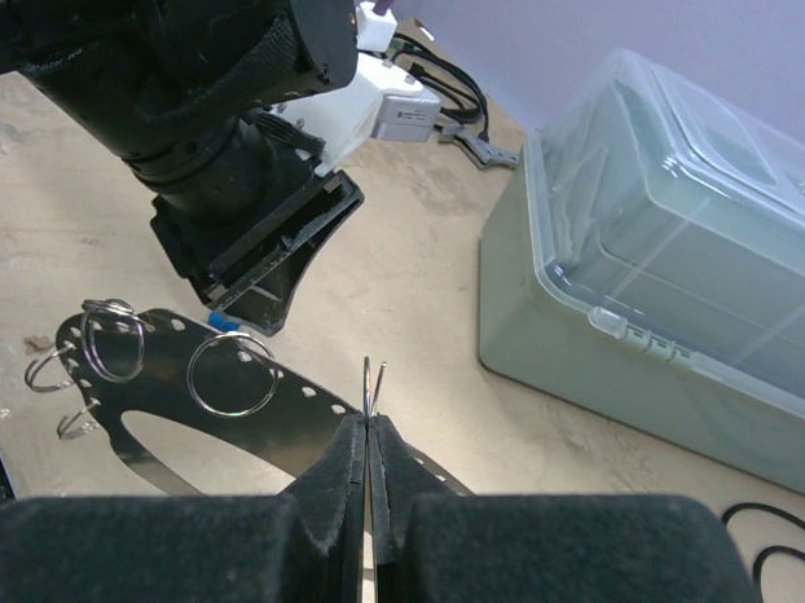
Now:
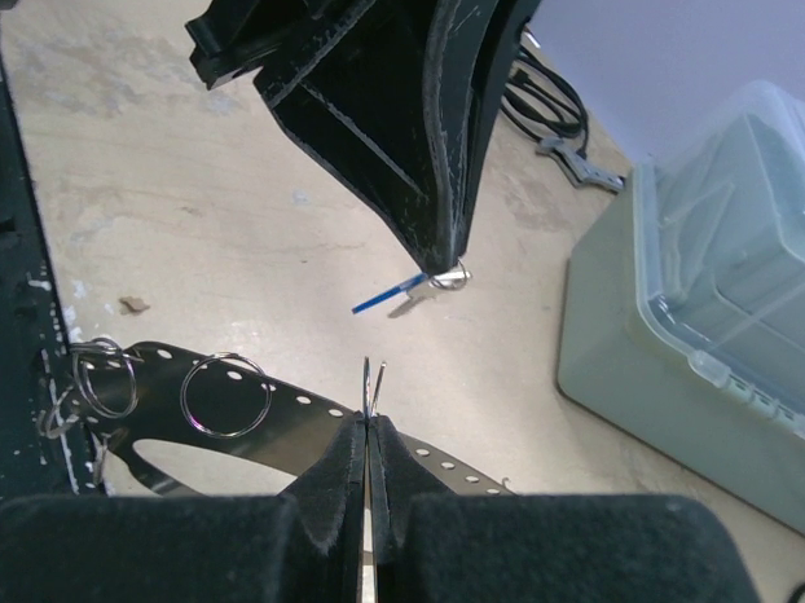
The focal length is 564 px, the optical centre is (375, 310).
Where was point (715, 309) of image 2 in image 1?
[603, 266]
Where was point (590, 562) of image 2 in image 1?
on the gripper
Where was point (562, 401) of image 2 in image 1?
[486, 375]
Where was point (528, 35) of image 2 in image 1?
[422, 29]
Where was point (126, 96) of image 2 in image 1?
[8, 135]
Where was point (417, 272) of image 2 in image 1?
[329, 272]
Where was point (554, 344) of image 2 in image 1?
[474, 322]
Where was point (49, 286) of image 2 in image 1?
out of view
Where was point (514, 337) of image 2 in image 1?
[433, 320]
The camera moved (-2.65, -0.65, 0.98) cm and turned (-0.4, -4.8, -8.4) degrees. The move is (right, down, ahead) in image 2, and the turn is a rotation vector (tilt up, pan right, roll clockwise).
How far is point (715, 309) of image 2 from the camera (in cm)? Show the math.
Match in image 1: (603, 266)
Lens distortion: small
With the camera's turn undone = (603, 266) rotated by (0.4, 4.8, 8.4) degrees = (664, 299)
Shift in x = 664 - 715 = -51 px
Pixels from centre = 664 - 375 = 289 px
Depth = (focal length * move right - pixels from centre * move ahead) / shift = (564 * (-2.65) - 289 * 0.98) / (-51) = (-1494.6 - 283.22) / (-51) = -1777.82 / (-51) = 34.9 cm
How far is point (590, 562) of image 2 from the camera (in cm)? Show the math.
Match in image 1: it moves with the camera, so can't triangulate
Depth ≈ 3.2 cm
